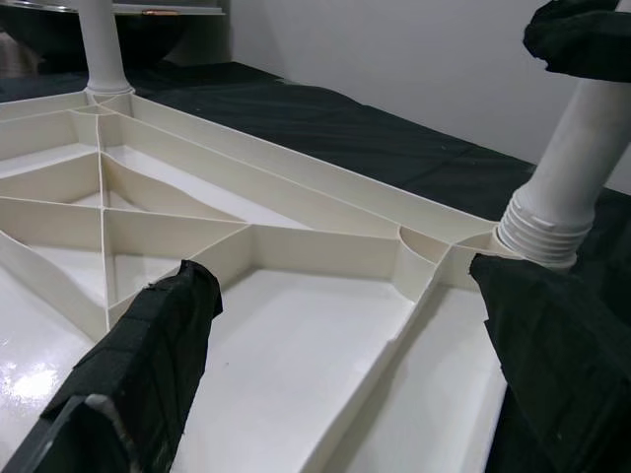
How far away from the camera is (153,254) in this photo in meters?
0.253

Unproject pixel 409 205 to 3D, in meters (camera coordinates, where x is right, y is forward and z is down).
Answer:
(0.067, 0.295, -0.022)

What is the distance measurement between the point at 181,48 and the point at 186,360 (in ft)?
3.041

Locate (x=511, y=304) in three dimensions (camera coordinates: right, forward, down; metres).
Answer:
(0.041, 0.086, 0.015)

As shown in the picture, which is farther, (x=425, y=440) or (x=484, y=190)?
(x=484, y=190)

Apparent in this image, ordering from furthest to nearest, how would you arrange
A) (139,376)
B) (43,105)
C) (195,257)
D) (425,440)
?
(43,105), (195,257), (425,440), (139,376)

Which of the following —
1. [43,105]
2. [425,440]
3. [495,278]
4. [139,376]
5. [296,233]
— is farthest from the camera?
[43,105]

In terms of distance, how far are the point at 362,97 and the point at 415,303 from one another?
1.791ft

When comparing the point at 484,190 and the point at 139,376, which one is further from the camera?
the point at 484,190

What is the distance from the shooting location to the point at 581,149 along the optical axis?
0.226 meters

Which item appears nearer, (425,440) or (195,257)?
(425,440)

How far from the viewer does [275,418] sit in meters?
0.166

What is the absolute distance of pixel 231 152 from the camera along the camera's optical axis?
377 mm

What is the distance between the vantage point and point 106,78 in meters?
0.428

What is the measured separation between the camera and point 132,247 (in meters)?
0.252

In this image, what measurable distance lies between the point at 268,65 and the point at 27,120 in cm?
51.8

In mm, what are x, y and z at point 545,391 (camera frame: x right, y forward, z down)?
(42, 73, 29)

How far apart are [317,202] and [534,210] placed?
14.5cm

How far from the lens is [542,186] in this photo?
246mm

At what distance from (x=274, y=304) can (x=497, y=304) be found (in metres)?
0.156

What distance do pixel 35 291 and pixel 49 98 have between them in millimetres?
272

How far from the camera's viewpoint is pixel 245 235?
9.61 inches

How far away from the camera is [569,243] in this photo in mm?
248
